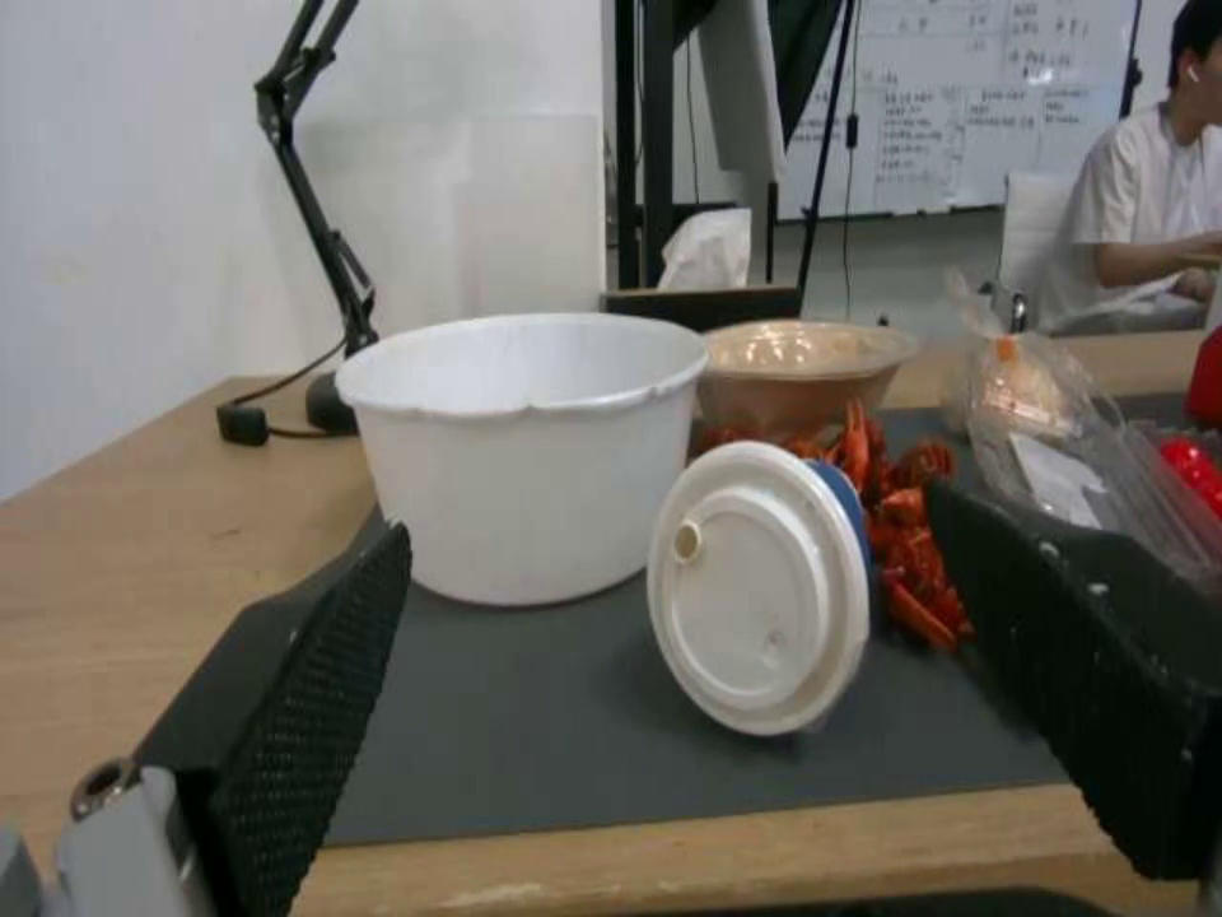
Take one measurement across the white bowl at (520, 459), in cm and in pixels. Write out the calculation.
Actual span ≈ 17.1 cm
Endpoints: (372, 472), (685, 446)
Apparent span = sqrt((685 - 372)^2 + (472 - 446)^2) = 314 px
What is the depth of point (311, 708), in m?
0.08
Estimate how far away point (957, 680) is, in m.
0.27
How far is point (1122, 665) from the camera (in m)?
0.07
